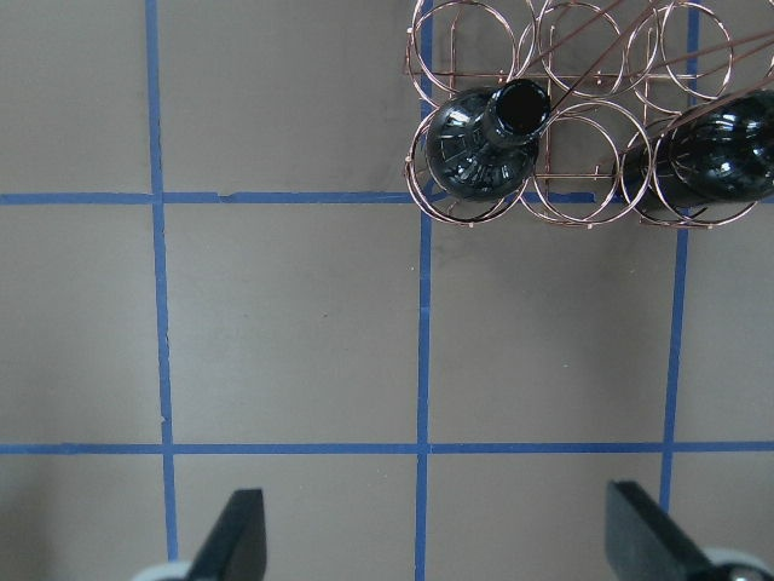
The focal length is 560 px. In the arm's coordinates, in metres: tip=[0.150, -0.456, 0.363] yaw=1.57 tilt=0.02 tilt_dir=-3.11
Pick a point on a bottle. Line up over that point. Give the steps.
Bottle: pixel (485, 130)
Spot straight below the gripper: (404, 325)
Offset right in the image ≈ 0.038 m
Offset up in the image ≈ 0.129 m
Image right, in the arm's axes = (cos(yaw), sin(yaw)) = (cos(1.57), sin(1.57)) = (0.001, 1.000)
Image up, in the arm's axes = (-sin(yaw), cos(yaw)) = (-1.000, 0.001)
Move = offset right * image right + offset up * image up = 0.038 * (0.001, 1.000) + 0.129 * (-1.000, 0.001) = (-0.129, 0.038) m
Target = tip + move = (0.150, -0.456) + (-0.129, 0.038) = (0.021, -0.418) m
Distance to move = sqrt((-0.129)^2 + 0.038^2) = 0.134 m
Lined up before moving (within 0.02 m)? 0.134 >= 0.02, so no
